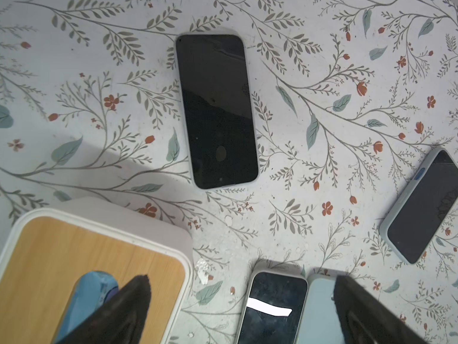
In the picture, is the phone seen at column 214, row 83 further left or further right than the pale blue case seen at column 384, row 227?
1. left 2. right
1
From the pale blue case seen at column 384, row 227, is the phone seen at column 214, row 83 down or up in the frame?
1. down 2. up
2
